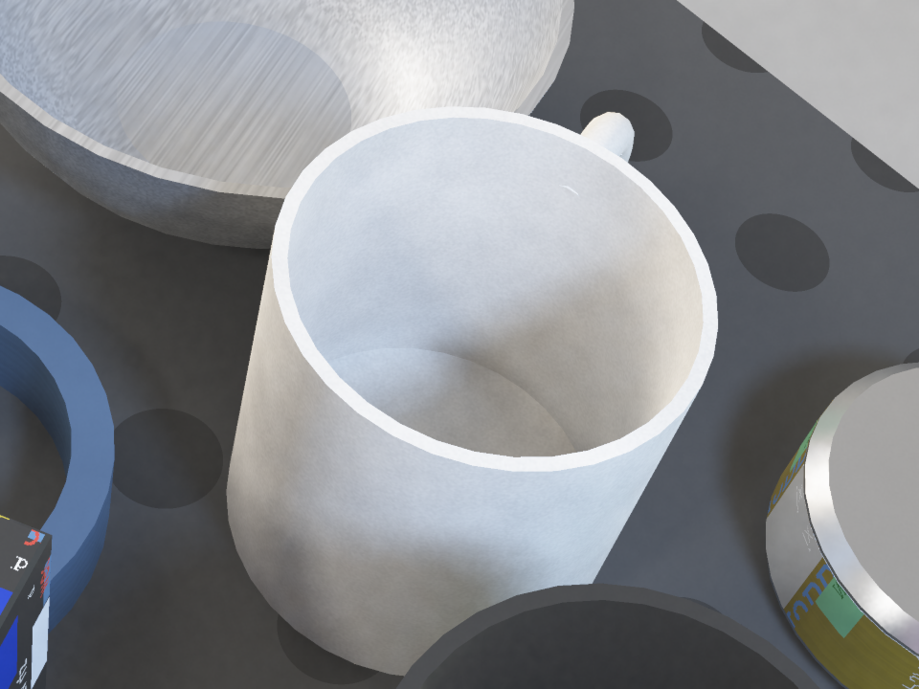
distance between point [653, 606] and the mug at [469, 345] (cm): 15.3
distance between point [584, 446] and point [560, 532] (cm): 7.9
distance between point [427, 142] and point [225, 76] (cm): 12.0
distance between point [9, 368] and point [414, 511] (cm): 11.7
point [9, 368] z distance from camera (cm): 40.2
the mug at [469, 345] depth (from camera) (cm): 43.2
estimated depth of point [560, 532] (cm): 34.5
